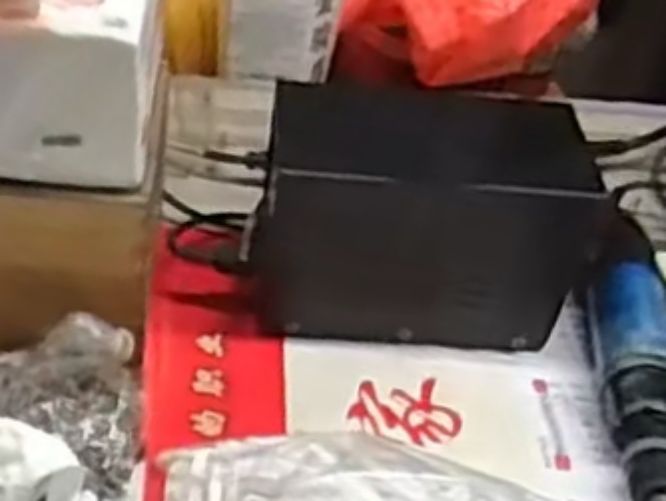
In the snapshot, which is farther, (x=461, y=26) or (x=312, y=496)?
(x=461, y=26)

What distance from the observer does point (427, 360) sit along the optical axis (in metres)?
0.630

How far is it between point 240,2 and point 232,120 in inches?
3.26

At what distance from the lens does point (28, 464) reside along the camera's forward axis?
491 mm

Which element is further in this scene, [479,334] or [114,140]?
[479,334]

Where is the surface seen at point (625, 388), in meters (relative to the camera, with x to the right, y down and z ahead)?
(0.139, 0.065, 0.588)

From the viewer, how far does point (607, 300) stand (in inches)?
25.50

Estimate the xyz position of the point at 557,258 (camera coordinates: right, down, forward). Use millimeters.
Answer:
(116, 4, 635)

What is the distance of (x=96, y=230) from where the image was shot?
0.554 metres

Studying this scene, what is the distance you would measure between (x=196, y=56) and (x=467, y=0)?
226 mm

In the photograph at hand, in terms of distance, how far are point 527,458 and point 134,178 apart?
0.751 feet

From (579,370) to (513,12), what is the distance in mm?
301

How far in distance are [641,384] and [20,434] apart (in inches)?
11.35

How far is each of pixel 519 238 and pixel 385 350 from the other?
0.090m

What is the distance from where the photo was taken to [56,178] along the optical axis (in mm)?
538

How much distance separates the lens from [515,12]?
83.9cm

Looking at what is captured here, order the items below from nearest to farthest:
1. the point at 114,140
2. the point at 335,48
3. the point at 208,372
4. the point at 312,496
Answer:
1. the point at 312,496
2. the point at 114,140
3. the point at 208,372
4. the point at 335,48

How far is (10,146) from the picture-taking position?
525 mm

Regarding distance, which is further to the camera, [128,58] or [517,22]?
[517,22]

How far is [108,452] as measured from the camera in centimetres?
53.1

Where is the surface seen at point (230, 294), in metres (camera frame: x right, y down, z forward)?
(-0.056, 0.024, 0.662)

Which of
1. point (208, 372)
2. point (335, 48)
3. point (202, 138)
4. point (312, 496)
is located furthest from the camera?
point (335, 48)

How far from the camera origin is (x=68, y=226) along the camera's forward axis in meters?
0.553
